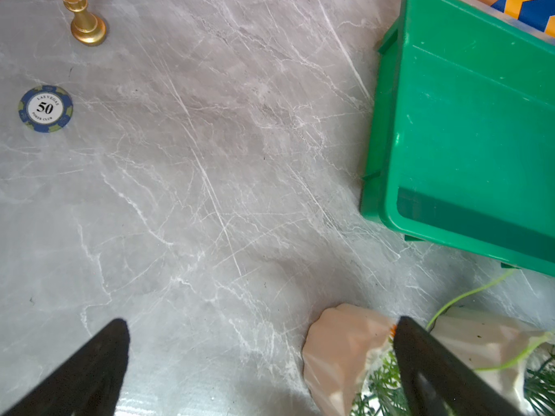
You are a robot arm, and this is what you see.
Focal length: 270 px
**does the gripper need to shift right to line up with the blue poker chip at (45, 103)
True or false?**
False

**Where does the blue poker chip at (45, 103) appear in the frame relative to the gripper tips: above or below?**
Above

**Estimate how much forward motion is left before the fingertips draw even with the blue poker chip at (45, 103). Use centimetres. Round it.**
18 centimetres

